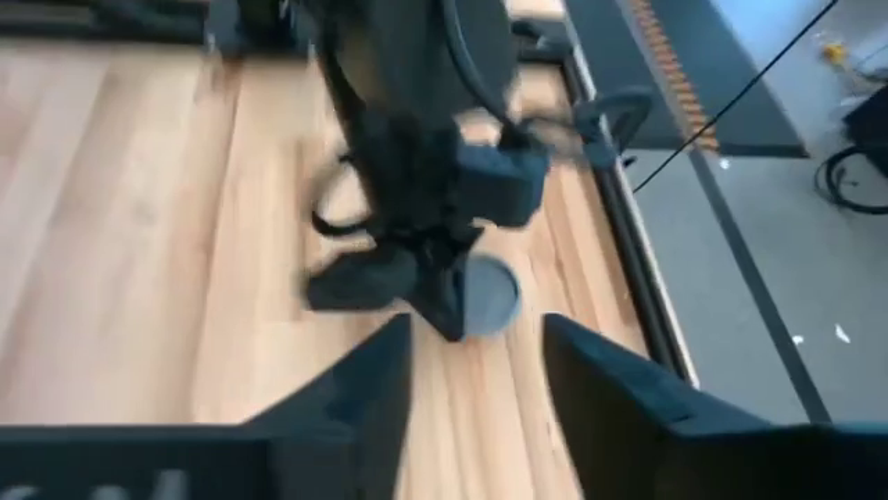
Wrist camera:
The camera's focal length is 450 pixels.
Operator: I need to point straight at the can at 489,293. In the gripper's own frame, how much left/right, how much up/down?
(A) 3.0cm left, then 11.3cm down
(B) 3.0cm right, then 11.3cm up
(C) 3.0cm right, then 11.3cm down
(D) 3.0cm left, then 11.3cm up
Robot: C
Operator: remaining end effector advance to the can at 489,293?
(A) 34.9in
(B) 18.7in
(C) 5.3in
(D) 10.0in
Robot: D
